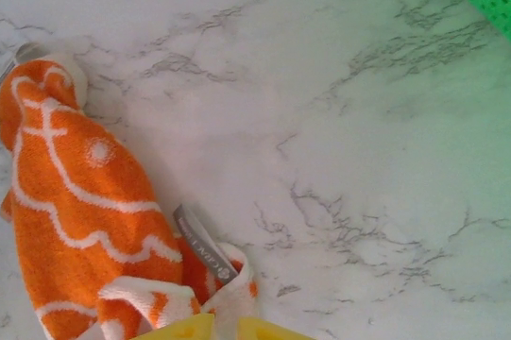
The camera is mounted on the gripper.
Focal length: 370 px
**hmm, the small label at (206, 248)... left of my hand or right? Use a full sentence.**
Compared with the jaws, the small label at (206, 248) is off to the left.

**Say whether the towel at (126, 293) is left of the gripper. (Y/N)**
Y.

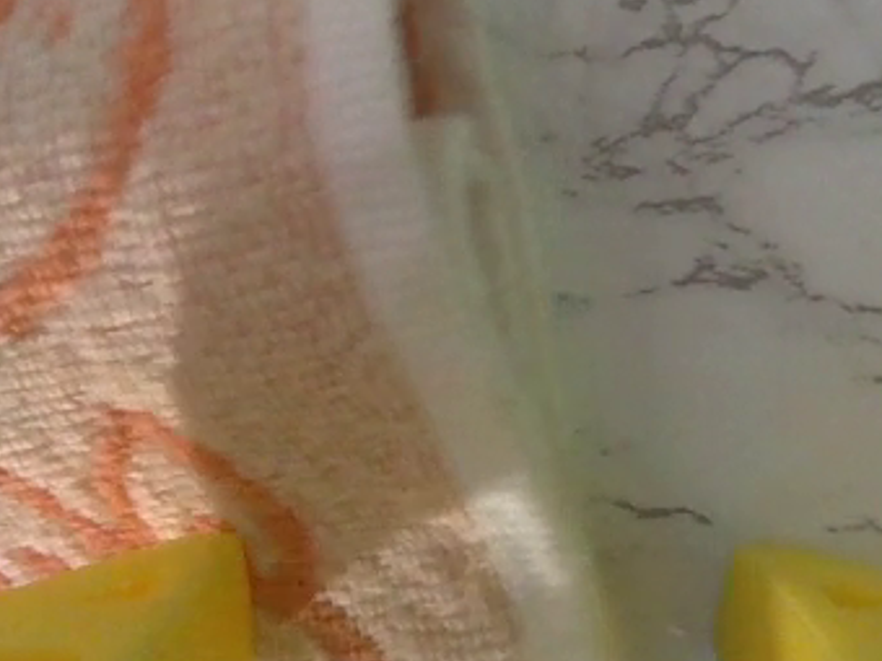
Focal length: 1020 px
**hmm, the towel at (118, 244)... left of my hand or right? Use a full sentence.**
Compared with the jaws, the towel is off to the left.

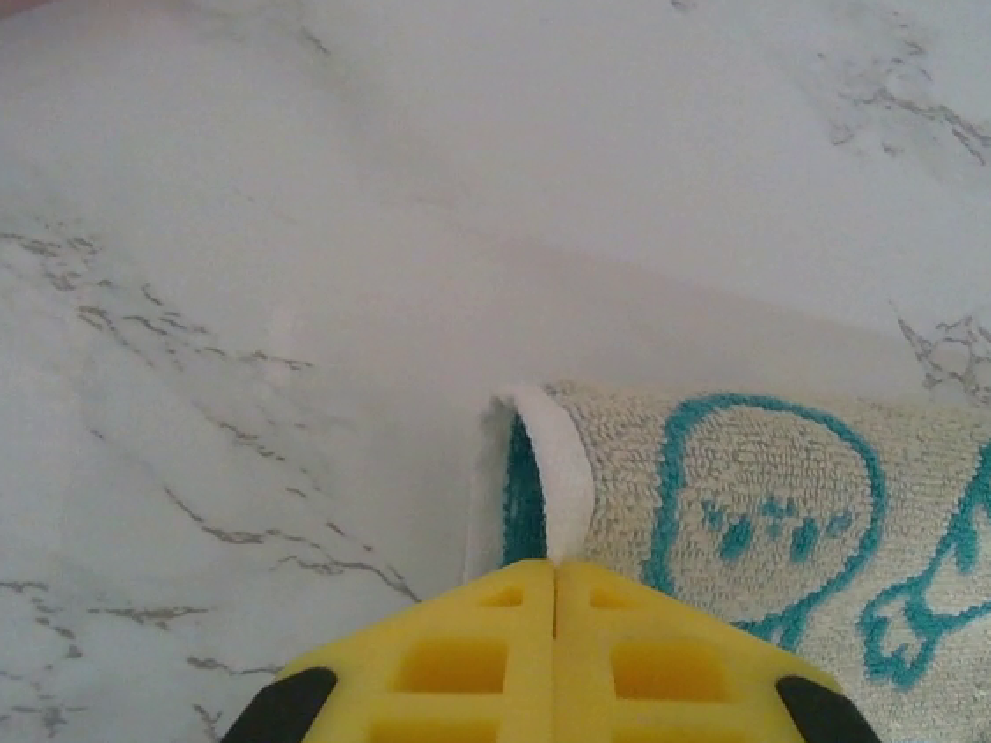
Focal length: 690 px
**hmm, the towel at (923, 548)... left of my hand or right? Use a full sentence.**
Compared with the jaws, the towel is off to the right.

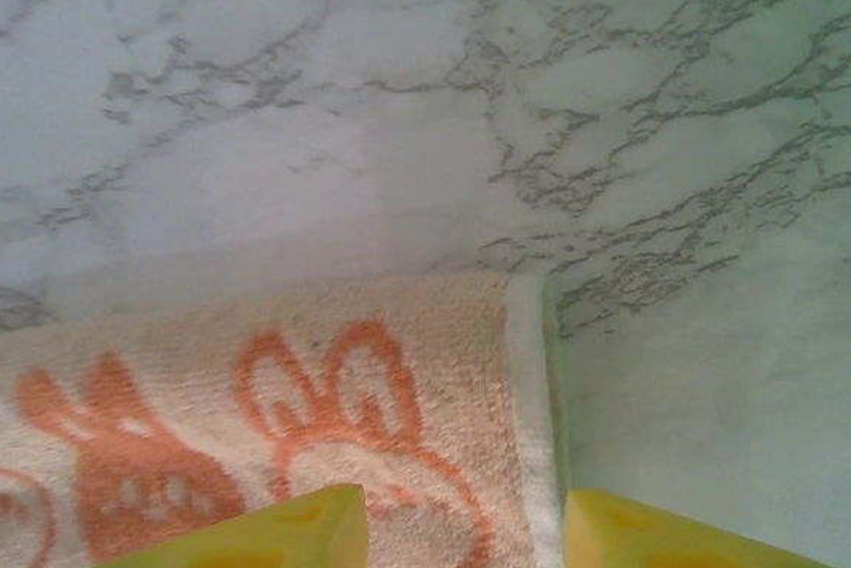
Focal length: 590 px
**hmm, the towel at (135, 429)... left of my hand or right? Use a full sentence.**
Compared with the jaws, the towel is off to the left.

